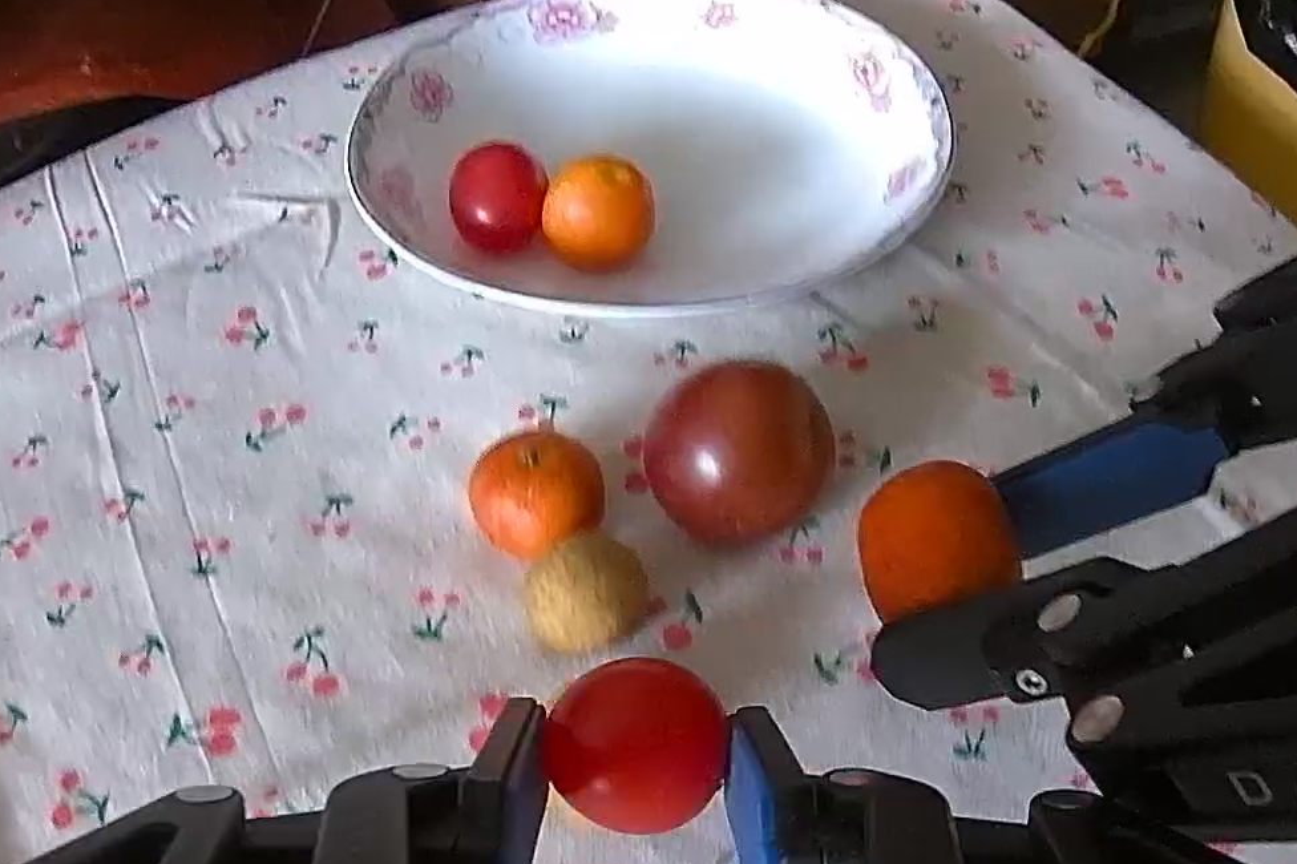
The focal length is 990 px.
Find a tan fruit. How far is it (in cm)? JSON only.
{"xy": [586, 594], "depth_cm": 20.3}
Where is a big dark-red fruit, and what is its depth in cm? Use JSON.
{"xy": [739, 452], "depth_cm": 20.6}
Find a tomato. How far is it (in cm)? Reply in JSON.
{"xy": [637, 745], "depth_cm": 14.0}
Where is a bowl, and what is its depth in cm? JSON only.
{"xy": [417, 107], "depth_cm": 30.5}
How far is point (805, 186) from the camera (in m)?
0.297
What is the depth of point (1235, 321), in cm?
15.8
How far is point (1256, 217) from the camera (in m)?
0.288
